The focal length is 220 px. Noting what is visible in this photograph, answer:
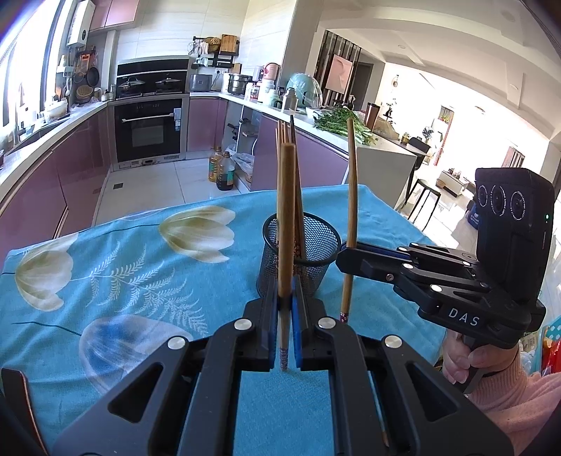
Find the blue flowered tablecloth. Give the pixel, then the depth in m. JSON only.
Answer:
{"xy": [122, 274], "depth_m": 0.230}

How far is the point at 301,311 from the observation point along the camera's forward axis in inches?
3.47

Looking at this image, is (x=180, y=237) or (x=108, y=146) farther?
(x=108, y=146)

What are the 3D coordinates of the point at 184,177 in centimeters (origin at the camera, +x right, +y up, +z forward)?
(-96.3, 48.6, 193.2)

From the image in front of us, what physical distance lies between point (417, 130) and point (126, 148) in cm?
601.5

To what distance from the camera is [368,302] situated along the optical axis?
291 millimetres

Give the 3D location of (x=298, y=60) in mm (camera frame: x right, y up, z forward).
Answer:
(135, 1472, 1495)

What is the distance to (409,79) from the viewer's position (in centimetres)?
354.1

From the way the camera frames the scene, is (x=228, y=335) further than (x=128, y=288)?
No

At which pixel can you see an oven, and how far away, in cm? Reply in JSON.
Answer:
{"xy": [147, 130], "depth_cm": 175.7}

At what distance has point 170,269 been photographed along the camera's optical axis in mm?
265

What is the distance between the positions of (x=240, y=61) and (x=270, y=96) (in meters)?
1.42

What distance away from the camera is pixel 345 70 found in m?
2.97

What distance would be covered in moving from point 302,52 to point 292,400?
84.90 inches

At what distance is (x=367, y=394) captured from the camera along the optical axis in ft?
0.14

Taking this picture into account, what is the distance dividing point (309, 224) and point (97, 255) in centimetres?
31.5

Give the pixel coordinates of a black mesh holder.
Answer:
(318,248)

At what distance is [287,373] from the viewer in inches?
7.60

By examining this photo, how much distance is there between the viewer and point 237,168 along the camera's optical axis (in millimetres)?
1845

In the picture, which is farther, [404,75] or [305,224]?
[404,75]
